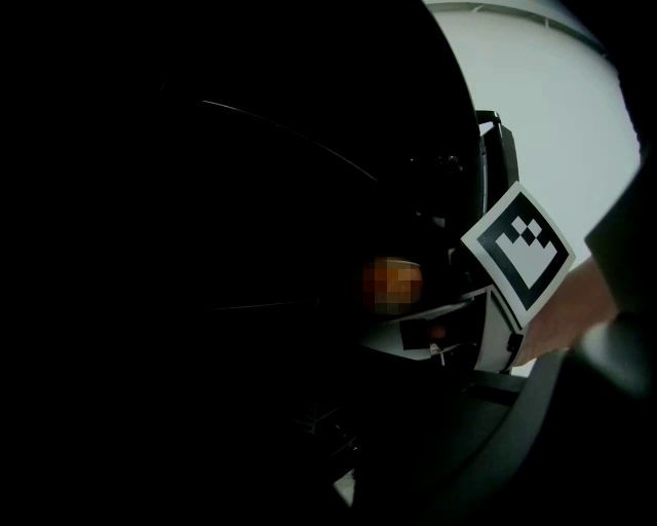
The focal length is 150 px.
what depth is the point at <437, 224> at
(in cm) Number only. 20.2
